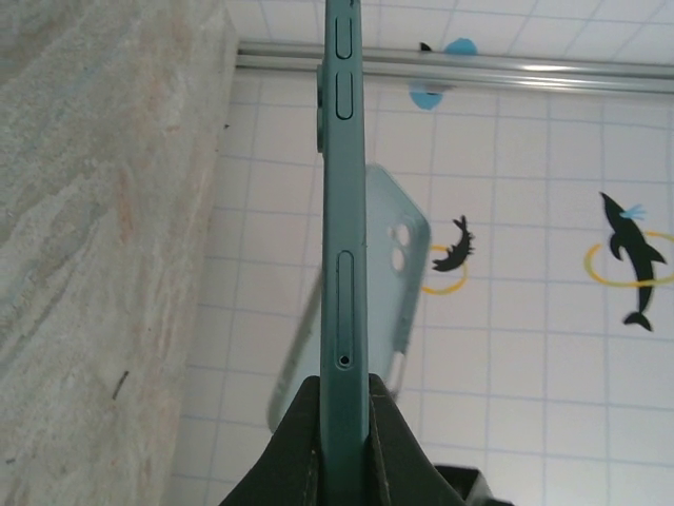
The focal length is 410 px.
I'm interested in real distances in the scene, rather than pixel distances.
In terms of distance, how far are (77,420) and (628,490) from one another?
0.607 metres

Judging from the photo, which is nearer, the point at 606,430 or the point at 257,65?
the point at 606,430

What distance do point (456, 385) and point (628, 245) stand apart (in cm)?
30.3

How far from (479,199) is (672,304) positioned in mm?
285

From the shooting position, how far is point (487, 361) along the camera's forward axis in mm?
534

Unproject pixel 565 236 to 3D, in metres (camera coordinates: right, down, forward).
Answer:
(0.313, -0.025, 0.559)

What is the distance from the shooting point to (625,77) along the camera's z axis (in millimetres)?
569

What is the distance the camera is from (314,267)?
0.561 metres

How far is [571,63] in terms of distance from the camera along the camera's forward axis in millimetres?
571

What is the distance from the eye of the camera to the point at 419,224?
0.848 ft

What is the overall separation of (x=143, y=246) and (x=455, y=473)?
295mm

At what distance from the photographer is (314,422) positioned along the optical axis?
72 mm

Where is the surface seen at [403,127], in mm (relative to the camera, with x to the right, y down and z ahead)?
(98, -184, 594)

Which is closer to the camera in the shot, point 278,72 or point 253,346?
point 253,346

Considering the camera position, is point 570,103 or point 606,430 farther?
point 570,103

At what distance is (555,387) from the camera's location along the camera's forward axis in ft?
1.725

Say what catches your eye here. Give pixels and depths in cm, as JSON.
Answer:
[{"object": "pale case", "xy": [395, 285], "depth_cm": 24.6}]

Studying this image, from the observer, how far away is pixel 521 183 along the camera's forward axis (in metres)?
0.574
